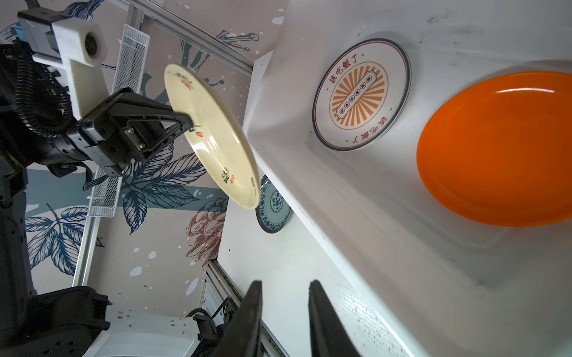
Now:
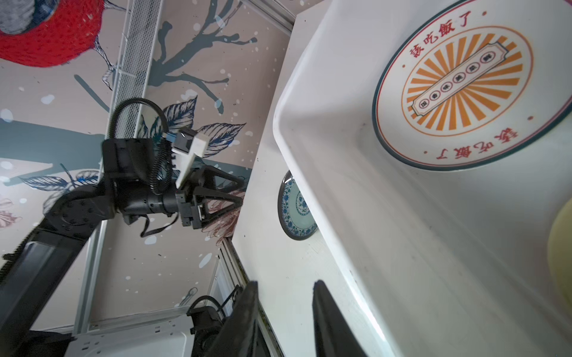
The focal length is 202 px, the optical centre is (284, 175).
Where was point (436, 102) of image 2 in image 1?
[348, 108]
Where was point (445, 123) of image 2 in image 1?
[354, 120]
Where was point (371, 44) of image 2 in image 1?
[303, 77]
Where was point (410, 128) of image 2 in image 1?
[336, 128]
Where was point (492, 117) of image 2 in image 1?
[376, 112]
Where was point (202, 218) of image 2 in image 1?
moved
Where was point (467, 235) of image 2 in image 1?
[378, 187]
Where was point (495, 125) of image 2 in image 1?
[377, 116]
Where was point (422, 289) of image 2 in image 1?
[348, 218]
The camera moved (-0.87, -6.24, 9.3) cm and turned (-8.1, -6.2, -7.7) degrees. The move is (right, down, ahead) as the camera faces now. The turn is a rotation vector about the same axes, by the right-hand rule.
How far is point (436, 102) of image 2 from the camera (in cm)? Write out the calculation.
Match in image 1: (348, 108)
Lens distortion: small
With the camera's turn undone = (348, 108) rotated by (8.1, 6.2, 7.7) degrees = (389, 83)
Shift in x = 389 - 436 = -47 px
Pixels from centre = 389 - 284 = 105 px
Depth = (focal length * move right - pixels from centre * move ahead) / shift = (202 * (-0.87) - 105 * 9.3) / (-47) = (-175.74 - 976.5) / (-47) = -1152.24 / (-47) = 24.5 cm
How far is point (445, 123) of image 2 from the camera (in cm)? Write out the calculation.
Match in image 1: (354, 120)
Lens distortion: small
With the camera's turn undone = (354, 120) rotated by (8.1, 6.2, 7.7) degrees = (393, 97)
Shift in x = 393 - 445 = -52 px
Pixels from centre = 393 - 284 = 109 px
Depth = (focal length * move right - pixels from centre * move ahead) / shift = (202 * (-0.87) - 109 * 9.3) / (-52) = (-175.74 - 1013.7) / (-52) = -1189.44 / (-52) = 22.9 cm
